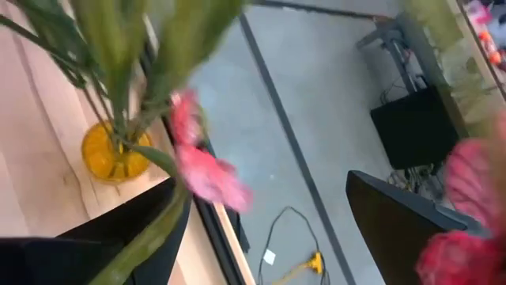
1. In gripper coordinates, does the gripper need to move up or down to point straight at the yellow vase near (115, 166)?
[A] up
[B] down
[B]
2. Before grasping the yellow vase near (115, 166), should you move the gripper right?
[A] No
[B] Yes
[A]
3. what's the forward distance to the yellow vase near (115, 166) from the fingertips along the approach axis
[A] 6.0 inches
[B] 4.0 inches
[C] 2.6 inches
[A]
